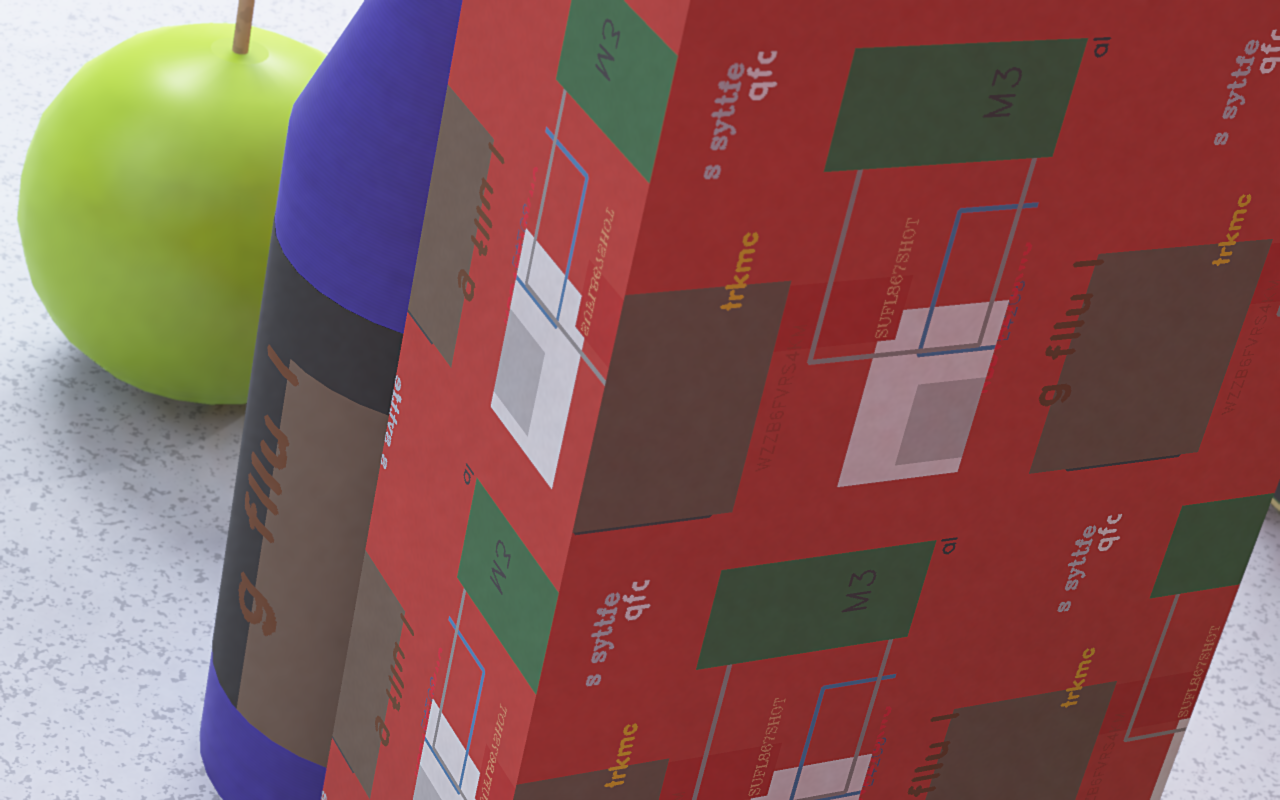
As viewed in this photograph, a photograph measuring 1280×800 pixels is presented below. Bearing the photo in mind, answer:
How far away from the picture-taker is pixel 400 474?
0.32 metres

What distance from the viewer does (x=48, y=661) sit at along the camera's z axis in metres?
0.39

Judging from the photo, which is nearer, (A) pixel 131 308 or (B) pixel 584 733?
(B) pixel 584 733

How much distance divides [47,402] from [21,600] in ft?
0.16

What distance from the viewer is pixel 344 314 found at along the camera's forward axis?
33.1cm

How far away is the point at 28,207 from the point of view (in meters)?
0.43

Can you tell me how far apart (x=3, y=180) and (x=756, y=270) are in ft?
0.82

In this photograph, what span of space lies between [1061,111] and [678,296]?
43mm

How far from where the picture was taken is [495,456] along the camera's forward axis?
30.1 centimetres

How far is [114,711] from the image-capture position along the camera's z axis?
38.6 centimetres

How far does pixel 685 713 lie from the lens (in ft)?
1.01

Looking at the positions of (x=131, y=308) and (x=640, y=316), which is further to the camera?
(x=131, y=308)

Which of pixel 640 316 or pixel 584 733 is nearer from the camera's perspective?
pixel 640 316

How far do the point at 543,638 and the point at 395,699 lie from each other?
0.04 m

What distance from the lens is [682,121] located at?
10.40 inches

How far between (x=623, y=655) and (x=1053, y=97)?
7.1 cm

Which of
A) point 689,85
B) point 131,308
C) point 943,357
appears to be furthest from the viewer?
point 131,308

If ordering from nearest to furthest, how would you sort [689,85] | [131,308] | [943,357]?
[689,85] < [943,357] < [131,308]

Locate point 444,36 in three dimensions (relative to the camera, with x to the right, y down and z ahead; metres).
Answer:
(-0.021, -0.040, 0.319)

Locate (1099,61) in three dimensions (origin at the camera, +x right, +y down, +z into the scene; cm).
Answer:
(4.4, -3.3, 28.3)

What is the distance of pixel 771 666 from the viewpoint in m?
0.31

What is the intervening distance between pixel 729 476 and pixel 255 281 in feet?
0.47

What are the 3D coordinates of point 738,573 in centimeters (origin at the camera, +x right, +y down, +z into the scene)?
(1.0, 1.8, 30.1)
